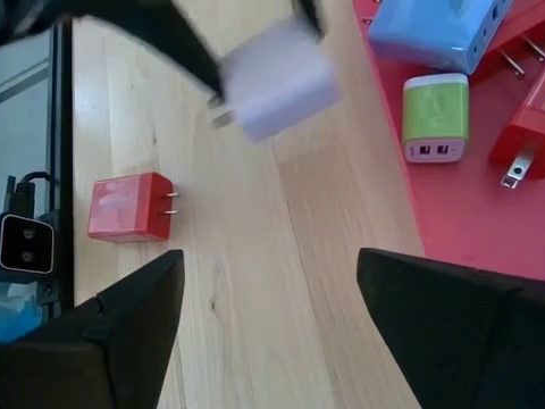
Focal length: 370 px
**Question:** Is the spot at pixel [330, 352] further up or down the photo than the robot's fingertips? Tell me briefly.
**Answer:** In the photo, the spot at pixel [330, 352] appears further down.

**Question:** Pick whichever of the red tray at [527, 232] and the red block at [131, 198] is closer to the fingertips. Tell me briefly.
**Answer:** The red tray.

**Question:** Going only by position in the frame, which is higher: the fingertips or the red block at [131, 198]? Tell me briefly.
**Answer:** In the frame, the red block at [131, 198] appears higher than the fingertips.

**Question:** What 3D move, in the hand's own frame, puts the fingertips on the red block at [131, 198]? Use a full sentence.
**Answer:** Go 9.1 cm to the left, 3.4 cm down and 15.5 cm forward.

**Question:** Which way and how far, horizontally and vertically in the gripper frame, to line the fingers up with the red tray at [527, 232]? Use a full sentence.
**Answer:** Move the gripper 13.7 cm to the right and 2.4 cm down.

